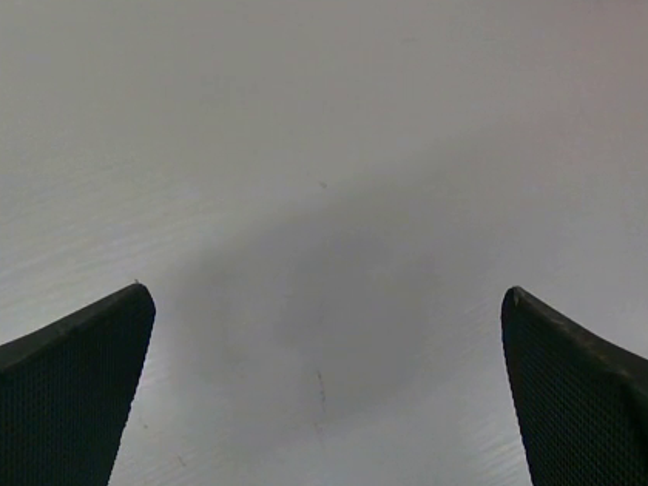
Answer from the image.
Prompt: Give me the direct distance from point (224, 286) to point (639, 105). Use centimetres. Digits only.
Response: 33.3

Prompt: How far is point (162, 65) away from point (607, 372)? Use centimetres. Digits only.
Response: 35.1

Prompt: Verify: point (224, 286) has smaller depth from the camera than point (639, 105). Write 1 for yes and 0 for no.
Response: 1

